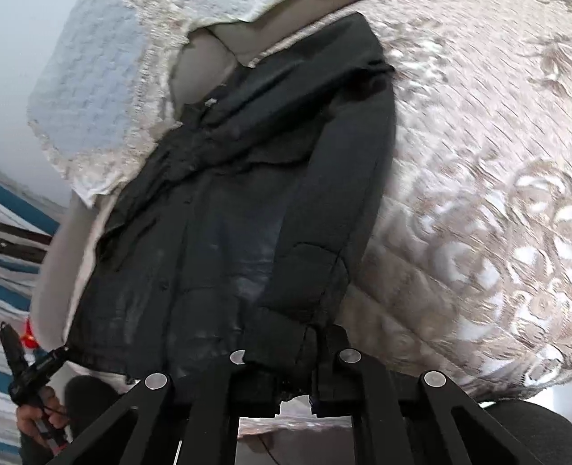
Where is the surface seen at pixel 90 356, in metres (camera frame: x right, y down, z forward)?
(-0.301, 0.189, 0.308)

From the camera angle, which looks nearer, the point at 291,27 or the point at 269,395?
the point at 269,395

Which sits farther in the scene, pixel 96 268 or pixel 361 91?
pixel 96 268

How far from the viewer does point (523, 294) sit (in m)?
0.092

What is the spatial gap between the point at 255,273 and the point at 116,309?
0.262m

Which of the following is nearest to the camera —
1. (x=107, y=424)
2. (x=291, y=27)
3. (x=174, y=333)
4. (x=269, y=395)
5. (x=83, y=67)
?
(x=107, y=424)

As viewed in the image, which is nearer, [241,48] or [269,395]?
[269,395]

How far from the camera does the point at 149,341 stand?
0.246m

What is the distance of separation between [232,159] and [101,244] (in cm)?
38.0

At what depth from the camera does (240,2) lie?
367 mm

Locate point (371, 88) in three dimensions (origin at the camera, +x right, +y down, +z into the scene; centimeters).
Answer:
(7.0, -11.9, 19.6)

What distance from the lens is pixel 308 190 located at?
149 millimetres

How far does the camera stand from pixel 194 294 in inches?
9.20

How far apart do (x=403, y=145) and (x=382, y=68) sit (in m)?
0.084

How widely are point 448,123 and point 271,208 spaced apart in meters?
0.151

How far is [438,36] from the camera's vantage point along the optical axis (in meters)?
0.193

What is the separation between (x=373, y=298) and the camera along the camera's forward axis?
0.461 ft

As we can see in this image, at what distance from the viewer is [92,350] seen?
310mm

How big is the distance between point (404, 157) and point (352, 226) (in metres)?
0.075

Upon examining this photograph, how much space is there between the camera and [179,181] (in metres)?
0.375

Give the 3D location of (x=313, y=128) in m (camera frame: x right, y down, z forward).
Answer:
(0.025, -0.095, 0.236)

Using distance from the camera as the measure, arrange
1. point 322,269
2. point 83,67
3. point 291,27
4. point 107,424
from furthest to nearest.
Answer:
1. point 83,67
2. point 291,27
3. point 322,269
4. point 107,424

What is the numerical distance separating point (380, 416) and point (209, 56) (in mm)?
639
